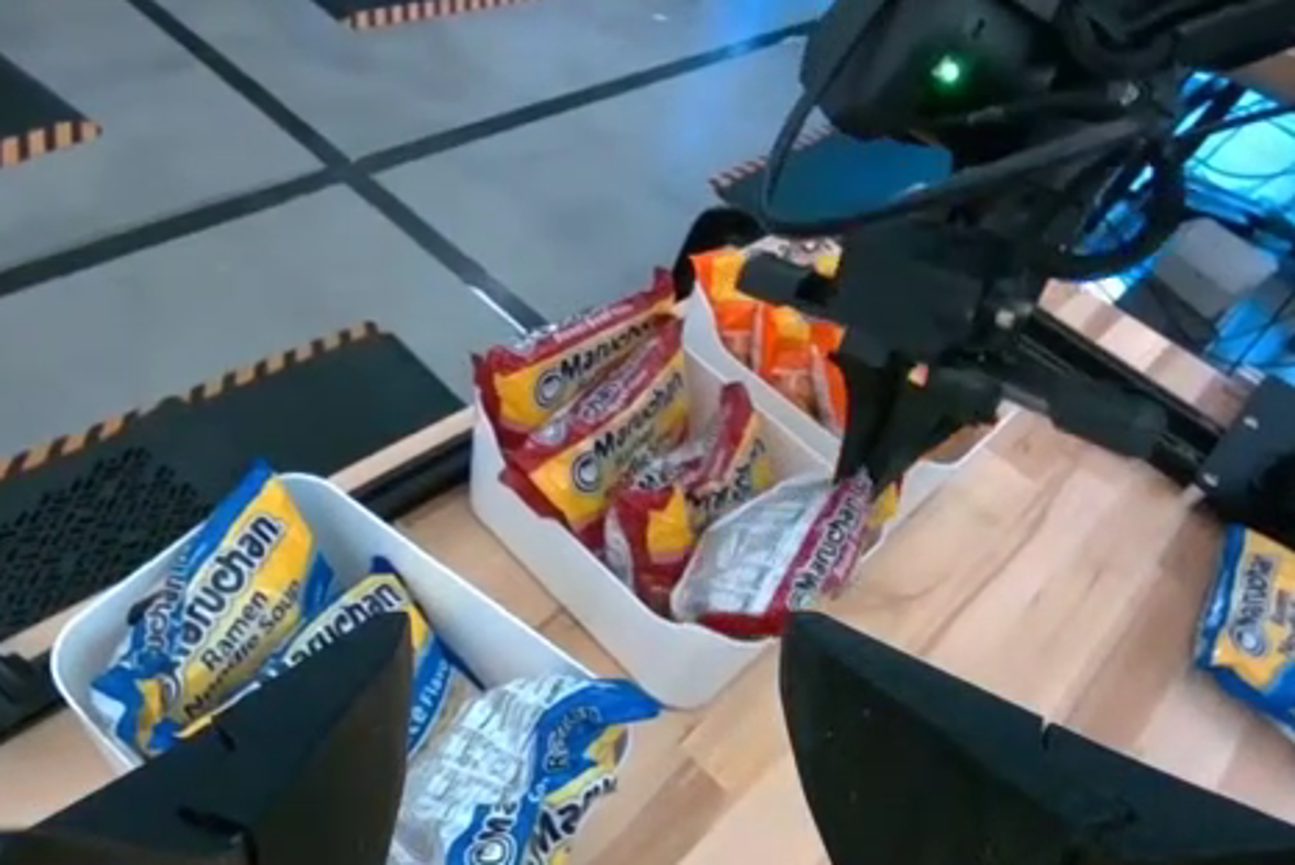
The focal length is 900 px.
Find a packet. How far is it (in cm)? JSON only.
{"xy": [248, 577], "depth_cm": 35.2}
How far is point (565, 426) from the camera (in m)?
0.43
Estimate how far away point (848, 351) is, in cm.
39.5
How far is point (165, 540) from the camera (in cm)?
76.6
